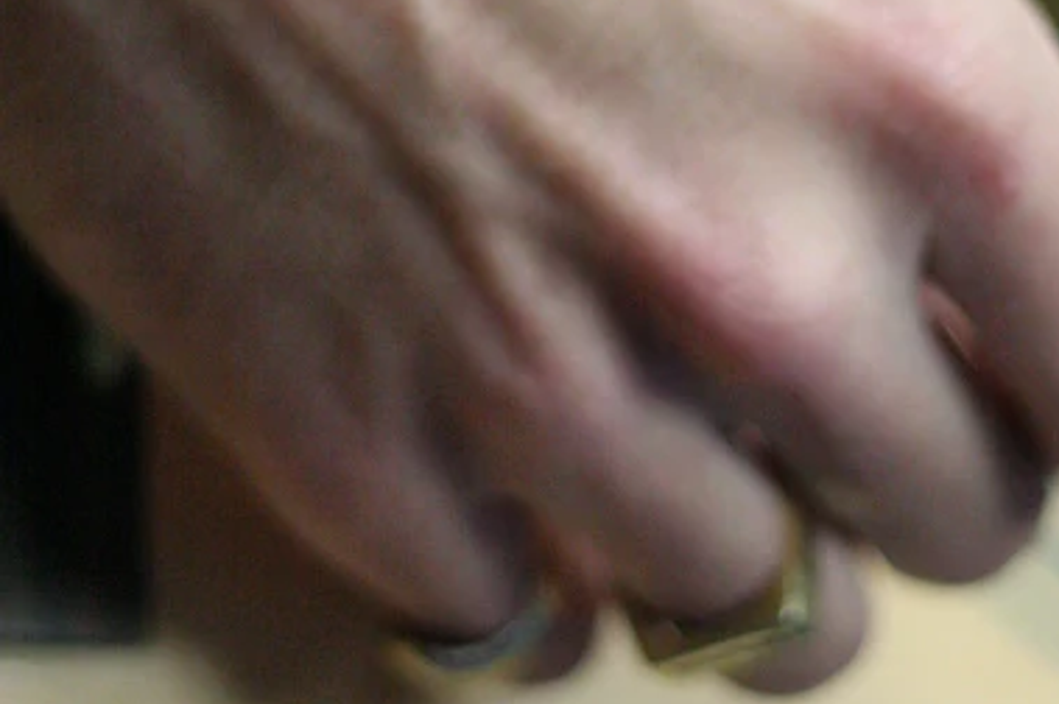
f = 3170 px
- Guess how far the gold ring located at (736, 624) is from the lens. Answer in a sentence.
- The camera depth at the gold ring located at (736, 624) is 0.343 m.
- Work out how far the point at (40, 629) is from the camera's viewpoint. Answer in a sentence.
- The camera sees the point at (40, 629) at a depth of 0.338 m.
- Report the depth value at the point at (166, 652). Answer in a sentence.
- In camera coordinates, the point at (166, 652) has a depth of 0.346 m.
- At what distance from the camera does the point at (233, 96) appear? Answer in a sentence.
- Measured from the camera, the point at (233, 96) is 0.322 m away.
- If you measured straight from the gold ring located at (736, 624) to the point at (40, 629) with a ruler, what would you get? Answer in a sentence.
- The Euclidean distance from the gold ring located at (736, 624) to the point at (40, 629) measures 0.074 m.
